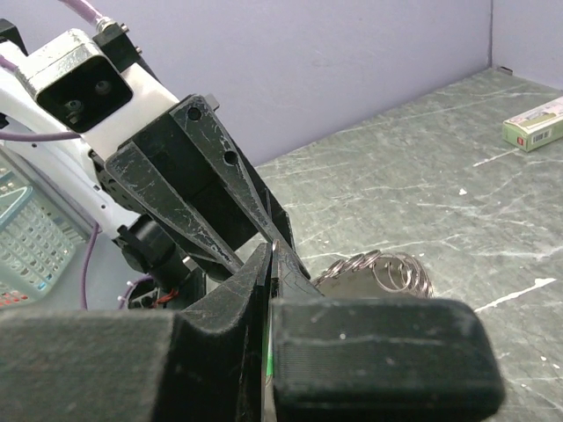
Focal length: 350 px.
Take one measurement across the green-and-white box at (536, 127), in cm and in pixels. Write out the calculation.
Actual size ≈ 6.2 cm
Edges: (529, 110), (544, 144)
Size in pixels = √((544 − 529)² + (144 − 110)²) = 37 px
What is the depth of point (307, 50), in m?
0.699
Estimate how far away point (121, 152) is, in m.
0.189
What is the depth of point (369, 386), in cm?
3.0
